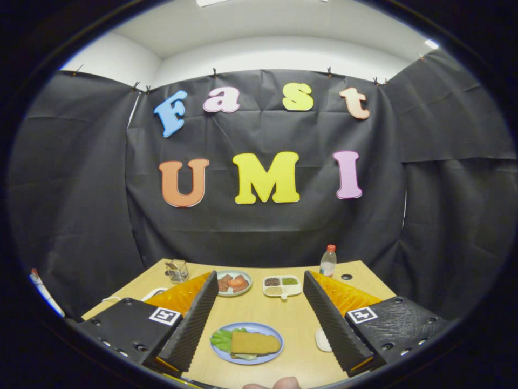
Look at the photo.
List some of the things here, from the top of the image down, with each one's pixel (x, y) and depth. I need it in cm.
- yellow letter: [297, 98]; 86.8 cm
- orange letter: [353, 99]; 83.8 cm
- blue letter: [167, 111]; 85.9 cm
- orange letter: [170, 170]; 90.1 cm
- yellow letter: [280, 174]; 92.6 cm
- plastic bottle: [328, 262]; 59.5 cm
- clear glass container: [177, 270]; 61.4 cm
- white divided tray: [281, 290]; 60.6 cm

